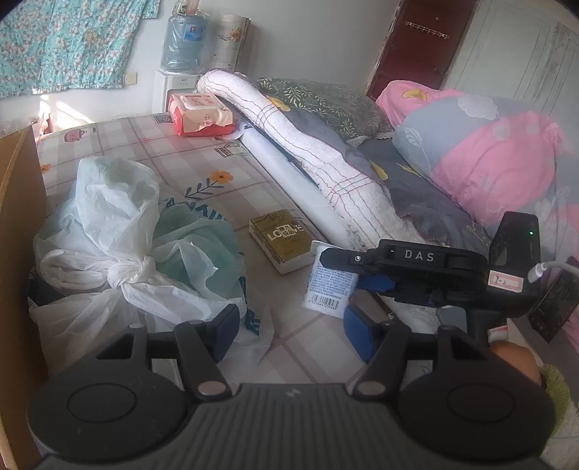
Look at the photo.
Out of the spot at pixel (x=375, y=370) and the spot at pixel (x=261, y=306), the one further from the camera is the spot at pixel (x=261, y=306).
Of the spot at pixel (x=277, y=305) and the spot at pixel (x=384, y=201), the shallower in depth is the spot at pixel (x=277, y=305).
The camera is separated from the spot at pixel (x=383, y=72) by 2.371 m.
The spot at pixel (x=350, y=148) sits 0.409 m from the camera.
